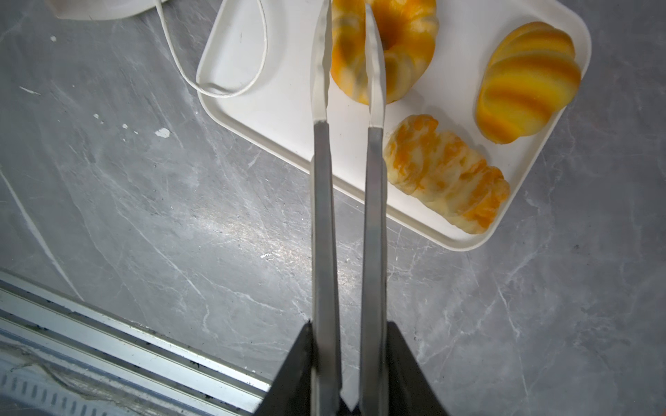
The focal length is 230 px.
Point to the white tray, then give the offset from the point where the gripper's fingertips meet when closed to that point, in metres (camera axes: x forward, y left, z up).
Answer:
(274,107), offset (0.124, 0.068, 0.132)

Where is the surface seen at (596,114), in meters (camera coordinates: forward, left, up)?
(0.227, -0.241, 0.079)

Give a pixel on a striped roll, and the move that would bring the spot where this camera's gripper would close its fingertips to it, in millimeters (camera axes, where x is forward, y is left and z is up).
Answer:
(528, 79), offset (83, -138, 137)

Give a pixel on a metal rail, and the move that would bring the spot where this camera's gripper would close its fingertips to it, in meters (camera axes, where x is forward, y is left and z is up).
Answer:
(108, 342), offset (0.154, 0.255, -0.091)

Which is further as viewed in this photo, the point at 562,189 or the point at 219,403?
the point at 219,403

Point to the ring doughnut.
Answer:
(407, 43)

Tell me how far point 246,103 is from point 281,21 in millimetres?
74

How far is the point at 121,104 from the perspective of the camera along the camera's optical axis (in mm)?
219

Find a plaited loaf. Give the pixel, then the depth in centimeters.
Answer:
[446, 172], 18.3 centimeters

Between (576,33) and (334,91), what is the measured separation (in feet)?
0.724

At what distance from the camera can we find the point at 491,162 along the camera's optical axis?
8.95 inches

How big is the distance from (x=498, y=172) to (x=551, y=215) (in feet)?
0.325

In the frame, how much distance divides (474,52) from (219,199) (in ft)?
0.904

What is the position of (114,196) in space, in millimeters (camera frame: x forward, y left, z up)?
(231, 231, 5)

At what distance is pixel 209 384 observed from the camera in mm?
257

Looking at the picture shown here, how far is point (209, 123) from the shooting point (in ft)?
0.730

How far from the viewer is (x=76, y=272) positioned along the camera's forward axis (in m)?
0.240

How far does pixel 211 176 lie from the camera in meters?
0.229

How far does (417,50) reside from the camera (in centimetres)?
17.6

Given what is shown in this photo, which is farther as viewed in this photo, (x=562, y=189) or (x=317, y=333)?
(x=562, y=189)

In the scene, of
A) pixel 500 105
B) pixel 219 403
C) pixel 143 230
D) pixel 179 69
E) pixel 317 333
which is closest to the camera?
pixel 317 333

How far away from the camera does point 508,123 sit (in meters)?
0.197
